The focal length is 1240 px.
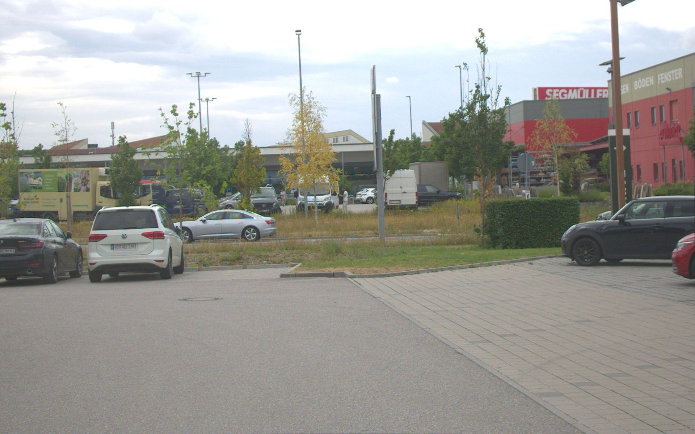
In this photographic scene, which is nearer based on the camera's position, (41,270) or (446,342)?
(446,342)

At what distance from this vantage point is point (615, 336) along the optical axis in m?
13.5

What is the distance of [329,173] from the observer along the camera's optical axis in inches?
2502

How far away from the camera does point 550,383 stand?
1034cm

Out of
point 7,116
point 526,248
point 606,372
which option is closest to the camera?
point 606,372

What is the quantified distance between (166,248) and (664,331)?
1455 centimetres

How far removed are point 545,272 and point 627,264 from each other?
2.50 metres

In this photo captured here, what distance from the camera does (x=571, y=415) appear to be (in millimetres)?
8880

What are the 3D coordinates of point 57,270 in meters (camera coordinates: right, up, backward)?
(-6.20, -1.24, -26.78)

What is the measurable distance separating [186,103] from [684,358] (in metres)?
25.0

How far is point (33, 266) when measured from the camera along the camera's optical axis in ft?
86.6

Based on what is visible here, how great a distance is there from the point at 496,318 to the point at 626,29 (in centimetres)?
1475

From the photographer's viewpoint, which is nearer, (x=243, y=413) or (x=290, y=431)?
(x=290, y=431)

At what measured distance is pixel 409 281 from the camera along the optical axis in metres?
22.4

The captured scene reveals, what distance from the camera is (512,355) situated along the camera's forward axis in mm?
12171

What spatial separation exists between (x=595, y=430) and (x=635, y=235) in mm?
18049

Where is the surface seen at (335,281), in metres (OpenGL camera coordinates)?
(-0.19, -1.29, -23.49)

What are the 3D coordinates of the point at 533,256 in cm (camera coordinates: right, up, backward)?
(433, -100, -2856)

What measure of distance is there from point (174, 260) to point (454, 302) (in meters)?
9.77

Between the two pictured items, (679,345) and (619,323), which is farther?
(619,323)

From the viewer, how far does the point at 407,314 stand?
1657 centimetres

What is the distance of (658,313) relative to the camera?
15.8 metres

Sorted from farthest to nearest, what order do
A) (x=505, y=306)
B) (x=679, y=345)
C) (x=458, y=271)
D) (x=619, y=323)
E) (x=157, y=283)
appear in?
1. (x=458, y=271)
2. (x=157, y=283)
3. (x=505, y=306)
4. (x=619, y=323)
5. (x=679, y=345)
